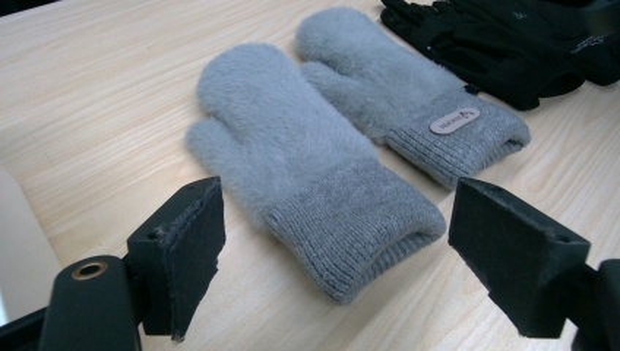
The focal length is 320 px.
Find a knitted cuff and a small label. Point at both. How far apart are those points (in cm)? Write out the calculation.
Knitted cuff: at (358, 221), depth ≈ 16.2 cm
Small label: at (452, 120), depth ≈ 21.1 cm
Difference in the image plane ≈ 9.2 cm
Depth difference = 21.1 - 16.2 = 4.9 cm
Straight-line distance = √(difference in the image plane² + depth difference²) = √(9.2² + 4.9²) = 10.4 cm
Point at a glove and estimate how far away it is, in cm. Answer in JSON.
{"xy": [401, 98], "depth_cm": 23.8}
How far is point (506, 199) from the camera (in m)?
0.080
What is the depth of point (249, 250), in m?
0.187
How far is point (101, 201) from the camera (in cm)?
20.8
